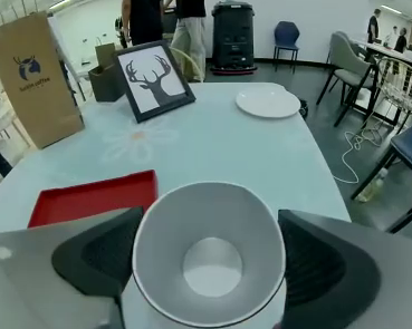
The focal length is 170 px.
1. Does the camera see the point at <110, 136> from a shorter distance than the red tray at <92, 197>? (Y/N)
N
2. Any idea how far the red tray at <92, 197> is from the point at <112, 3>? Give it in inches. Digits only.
200
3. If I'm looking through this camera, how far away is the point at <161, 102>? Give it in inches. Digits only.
14
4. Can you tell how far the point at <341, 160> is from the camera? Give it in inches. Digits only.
41
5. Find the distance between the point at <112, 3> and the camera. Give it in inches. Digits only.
104
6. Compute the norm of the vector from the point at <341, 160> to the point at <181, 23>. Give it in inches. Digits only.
83
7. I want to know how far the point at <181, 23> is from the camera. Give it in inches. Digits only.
59
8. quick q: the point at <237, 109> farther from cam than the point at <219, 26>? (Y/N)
N
